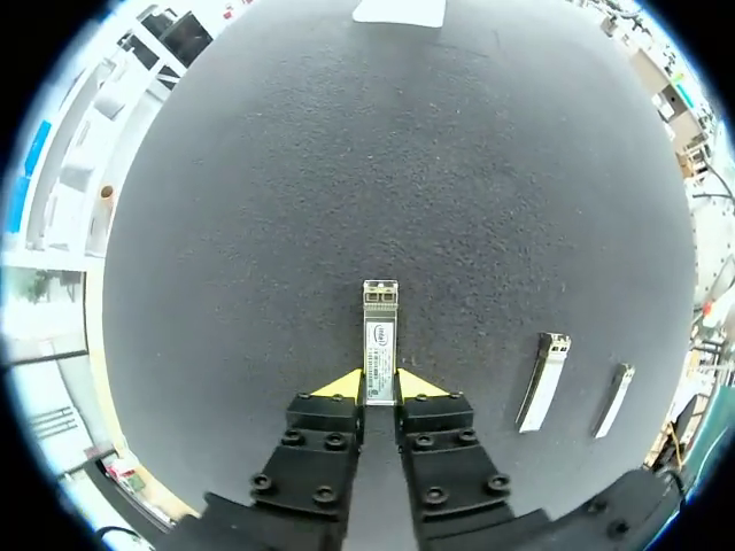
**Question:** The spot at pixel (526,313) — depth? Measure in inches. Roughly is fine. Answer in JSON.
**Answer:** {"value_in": 4}

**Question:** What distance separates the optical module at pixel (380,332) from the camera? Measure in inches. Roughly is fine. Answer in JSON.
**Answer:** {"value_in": 4}

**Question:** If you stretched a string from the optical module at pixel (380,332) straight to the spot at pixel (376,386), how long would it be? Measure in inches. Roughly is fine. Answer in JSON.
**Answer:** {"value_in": 1}

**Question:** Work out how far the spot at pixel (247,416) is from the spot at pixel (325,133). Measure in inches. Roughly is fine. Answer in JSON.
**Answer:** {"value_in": 6}

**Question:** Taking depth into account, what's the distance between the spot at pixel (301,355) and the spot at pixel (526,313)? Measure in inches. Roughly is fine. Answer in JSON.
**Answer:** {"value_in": 4}

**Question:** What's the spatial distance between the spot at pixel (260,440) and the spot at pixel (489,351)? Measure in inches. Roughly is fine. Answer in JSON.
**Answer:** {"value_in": 5}

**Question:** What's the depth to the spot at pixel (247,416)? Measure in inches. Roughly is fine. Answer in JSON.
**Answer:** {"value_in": 4}

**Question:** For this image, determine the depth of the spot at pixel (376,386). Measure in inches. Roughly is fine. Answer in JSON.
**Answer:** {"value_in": 4}

